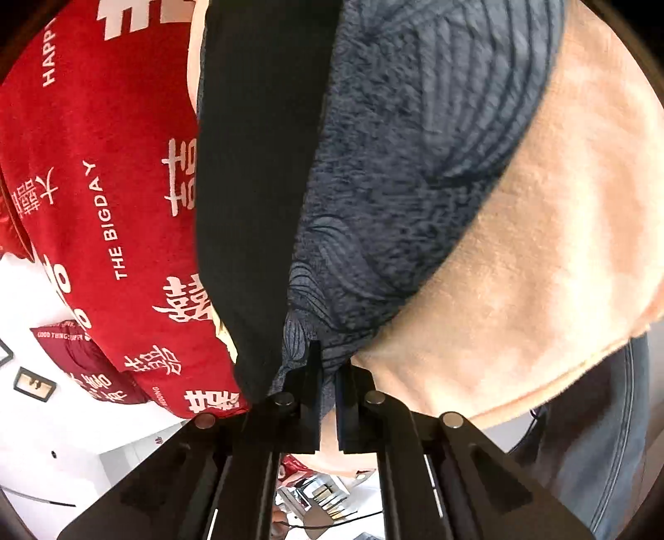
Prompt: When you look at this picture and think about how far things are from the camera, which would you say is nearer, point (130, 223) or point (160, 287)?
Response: Point (130, 223)

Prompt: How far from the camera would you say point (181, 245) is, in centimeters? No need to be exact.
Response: 44 cm

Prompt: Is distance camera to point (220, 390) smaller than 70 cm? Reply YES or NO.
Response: NO

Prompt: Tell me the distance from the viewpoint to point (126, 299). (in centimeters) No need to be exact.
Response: 50 cm

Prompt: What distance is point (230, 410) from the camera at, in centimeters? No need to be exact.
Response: 125 cm

